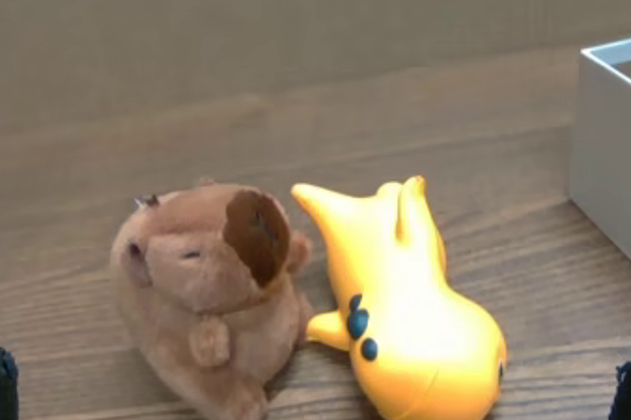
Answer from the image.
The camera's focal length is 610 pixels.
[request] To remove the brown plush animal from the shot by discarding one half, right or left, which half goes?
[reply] left
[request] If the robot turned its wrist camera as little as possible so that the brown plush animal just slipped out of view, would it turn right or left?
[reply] right
